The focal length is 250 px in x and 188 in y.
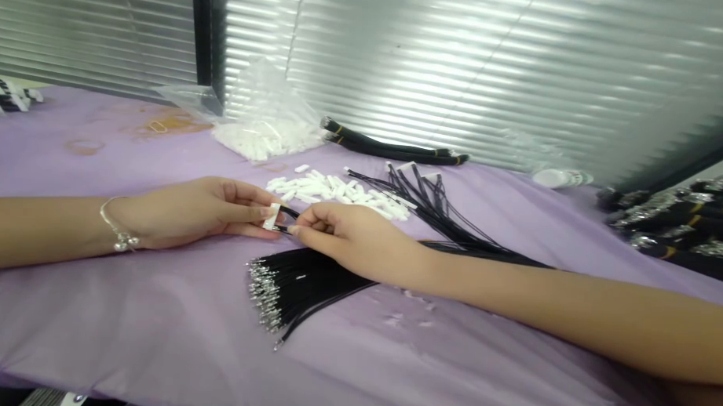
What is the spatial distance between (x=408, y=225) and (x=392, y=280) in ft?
0.472

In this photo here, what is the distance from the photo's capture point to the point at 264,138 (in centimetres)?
40.8

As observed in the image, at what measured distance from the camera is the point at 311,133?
501mm

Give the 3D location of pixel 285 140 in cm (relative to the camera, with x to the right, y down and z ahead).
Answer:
(-13.5, -14.9, 42.7)

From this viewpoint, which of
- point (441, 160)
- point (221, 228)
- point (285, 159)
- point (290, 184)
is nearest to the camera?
point (221, 228)

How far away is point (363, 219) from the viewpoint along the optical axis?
190mm

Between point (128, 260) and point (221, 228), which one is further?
point (221, 228)

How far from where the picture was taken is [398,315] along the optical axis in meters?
0.195

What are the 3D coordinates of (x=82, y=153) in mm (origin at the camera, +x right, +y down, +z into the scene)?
(-342, -84, 229)

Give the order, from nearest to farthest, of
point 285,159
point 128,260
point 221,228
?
point 128,260 → point 221,228 → point 285,159

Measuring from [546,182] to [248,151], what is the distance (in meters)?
0.594

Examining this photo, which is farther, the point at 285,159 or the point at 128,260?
the point at 285,159

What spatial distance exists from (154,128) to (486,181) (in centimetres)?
63.4

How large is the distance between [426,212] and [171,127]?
0.473m

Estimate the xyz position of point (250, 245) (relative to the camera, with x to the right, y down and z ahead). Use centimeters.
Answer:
(-9.5, 5.0, 19.8)

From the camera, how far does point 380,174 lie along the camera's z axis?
0.451 meters

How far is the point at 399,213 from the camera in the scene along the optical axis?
0.336 meters

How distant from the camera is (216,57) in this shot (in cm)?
46.0

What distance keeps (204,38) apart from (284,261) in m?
0.587

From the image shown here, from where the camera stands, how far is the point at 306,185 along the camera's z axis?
0.322 meters

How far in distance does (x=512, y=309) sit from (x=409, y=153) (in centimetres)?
43.9

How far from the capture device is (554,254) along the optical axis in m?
0.350

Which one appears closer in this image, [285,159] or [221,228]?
[221,228]
